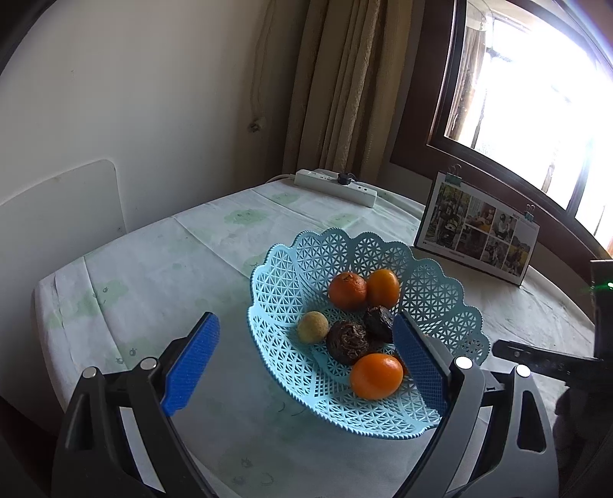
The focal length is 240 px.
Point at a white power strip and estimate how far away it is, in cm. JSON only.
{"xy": [364, 196], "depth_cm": 48.9}
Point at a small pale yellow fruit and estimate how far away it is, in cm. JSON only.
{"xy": [313, 327], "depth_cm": 18.3}
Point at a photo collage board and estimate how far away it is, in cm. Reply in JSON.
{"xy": [467, 227], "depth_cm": 35.4}
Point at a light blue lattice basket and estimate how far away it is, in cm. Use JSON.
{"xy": [290, 284], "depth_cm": 22.0}
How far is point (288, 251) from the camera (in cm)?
22.2
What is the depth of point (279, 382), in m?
0.107
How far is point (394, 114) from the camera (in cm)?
71.7
